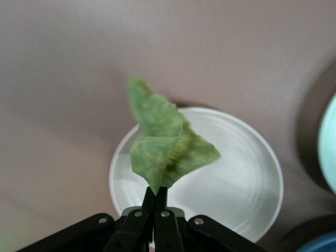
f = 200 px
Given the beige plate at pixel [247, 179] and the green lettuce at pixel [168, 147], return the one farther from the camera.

Between the beige plate at pixel [247, 179] and the green lettuce at pixel [168, 147], the more distant from the lens is the beige plate.

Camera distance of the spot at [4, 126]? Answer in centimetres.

The distance from the camera to the spot at [4, 126] is 27.7 centimetres.

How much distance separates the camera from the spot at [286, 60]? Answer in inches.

The estimated depth of the spot at [286, 60] from the camera is 8.2 inches.

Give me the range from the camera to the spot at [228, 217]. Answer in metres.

The spot at [228, 217] sits 0.257 metres from the camera.

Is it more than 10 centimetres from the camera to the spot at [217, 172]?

yes

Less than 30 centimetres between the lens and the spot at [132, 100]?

yes

